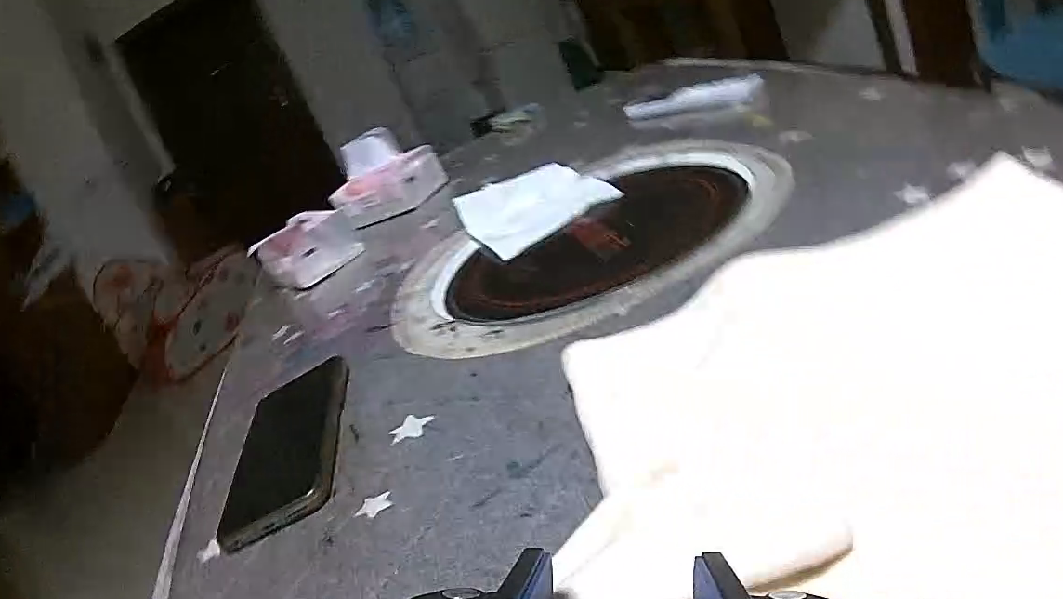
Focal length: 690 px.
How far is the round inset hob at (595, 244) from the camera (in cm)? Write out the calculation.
Real size: about 22.9 cm
Opposite edges: (453, 316), (738, 173)
Size in the image = sqrt((738 - 453)^2 + (316 - 173)^2) = 319 px
Distance = focal length * real size / size in the image = 690 * 22.9 / 319 = 49.5 cm
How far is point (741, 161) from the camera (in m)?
0.502
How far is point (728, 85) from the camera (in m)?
0.650
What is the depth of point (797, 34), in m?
2.685
